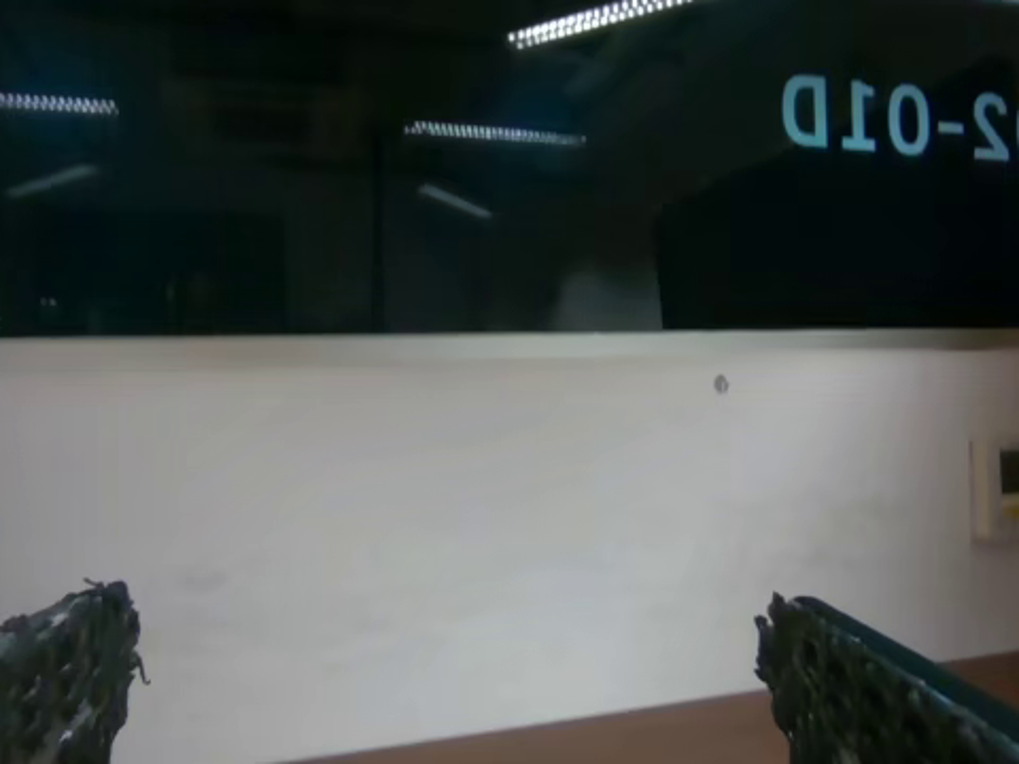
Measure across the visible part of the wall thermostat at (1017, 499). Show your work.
Real size ≈ 11.9 cm
Edges: (1017, 438), (1017, 537)
Size in pixels = 537 - 438 = 99 px
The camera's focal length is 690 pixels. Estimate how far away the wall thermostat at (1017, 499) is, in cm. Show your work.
Distance from the camera = focal length · real size / size in pixels = 690 · 11.9 / 99 = 82.9 cm
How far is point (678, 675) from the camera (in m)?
0.72
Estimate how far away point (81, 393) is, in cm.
58.5
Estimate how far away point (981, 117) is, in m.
0.85
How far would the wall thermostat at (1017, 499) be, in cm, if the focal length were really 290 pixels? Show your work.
Distance from the camera = focal length · real size / size in pixels = 290 · 11.9 / 99 = 34.9 cm
